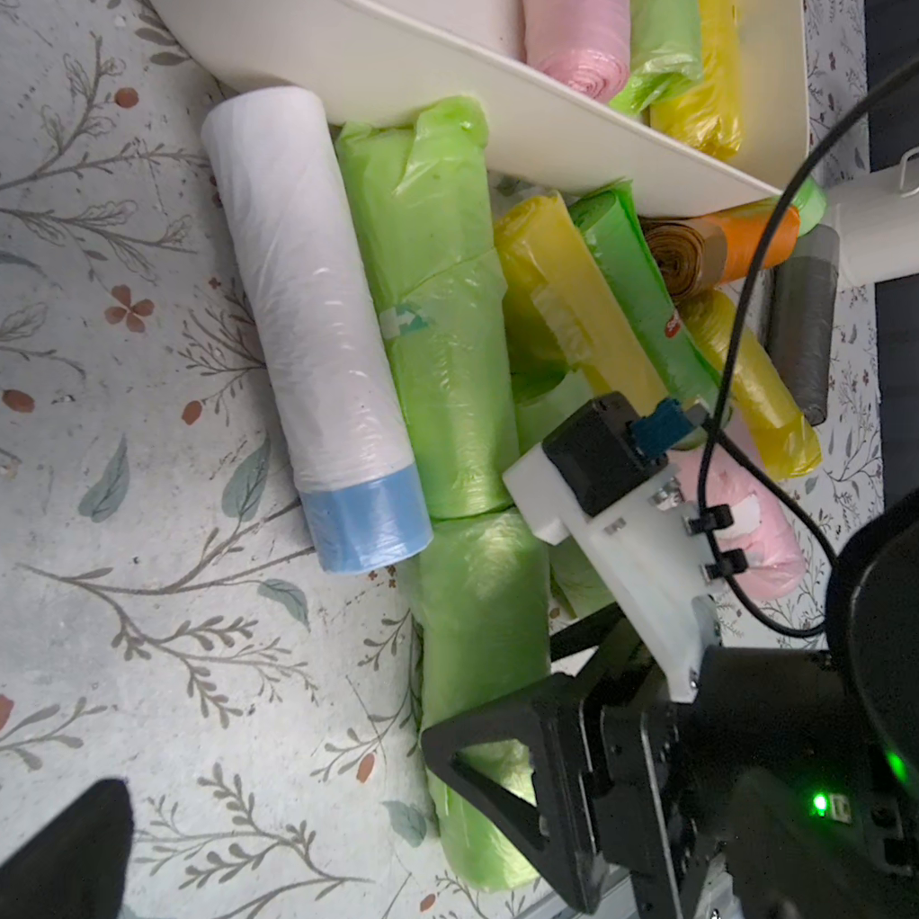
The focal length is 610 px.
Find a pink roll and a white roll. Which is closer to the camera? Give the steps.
Pink roll: at (580, 12), depth ≈ 28.1 cm
White roll: at (268, 139), depth ≈ 18.4 cm
Depths: 18.4 < 28.1
Closer to the camera: white roll
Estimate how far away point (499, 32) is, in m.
0.301
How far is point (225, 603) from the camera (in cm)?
21.3
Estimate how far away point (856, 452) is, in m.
0.604
